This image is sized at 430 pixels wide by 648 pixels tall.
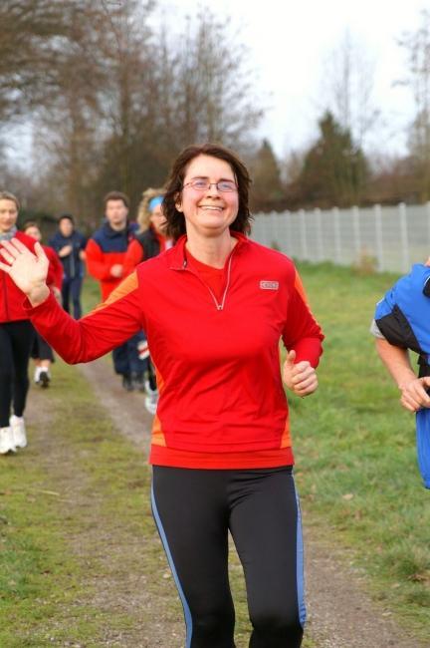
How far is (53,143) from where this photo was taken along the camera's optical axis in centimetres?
3178

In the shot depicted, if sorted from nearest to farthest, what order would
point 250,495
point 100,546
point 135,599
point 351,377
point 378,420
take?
point 250,495, point 135,599, point 100,546, point 378,420, point 351,377

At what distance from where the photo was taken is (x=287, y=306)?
3877 mm

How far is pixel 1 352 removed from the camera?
866 cm

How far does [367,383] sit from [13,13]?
16932 millimetres

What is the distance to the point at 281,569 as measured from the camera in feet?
11.2

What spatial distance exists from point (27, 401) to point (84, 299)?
51.3 feet

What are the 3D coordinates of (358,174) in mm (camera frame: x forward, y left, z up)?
(50094, -7047, 7291)

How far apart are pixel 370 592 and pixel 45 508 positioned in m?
2.66

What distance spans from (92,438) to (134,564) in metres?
3.85

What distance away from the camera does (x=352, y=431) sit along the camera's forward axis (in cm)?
912

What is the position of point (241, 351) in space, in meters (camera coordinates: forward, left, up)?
(3.60, -0.09, -0.10)

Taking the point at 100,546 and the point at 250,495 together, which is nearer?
the point at 250,495

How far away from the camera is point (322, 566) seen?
587 centimetres

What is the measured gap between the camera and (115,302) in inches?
151

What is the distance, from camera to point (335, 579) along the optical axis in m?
5.62

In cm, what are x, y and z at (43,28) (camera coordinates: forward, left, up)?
(2492, 419, 719)

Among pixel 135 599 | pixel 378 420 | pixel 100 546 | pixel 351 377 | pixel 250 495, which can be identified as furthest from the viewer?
pixel 351 377

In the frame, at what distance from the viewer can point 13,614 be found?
5039mm

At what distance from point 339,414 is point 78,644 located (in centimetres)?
549

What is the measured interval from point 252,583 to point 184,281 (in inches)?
43.7

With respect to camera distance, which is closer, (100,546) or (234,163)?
(234,163)
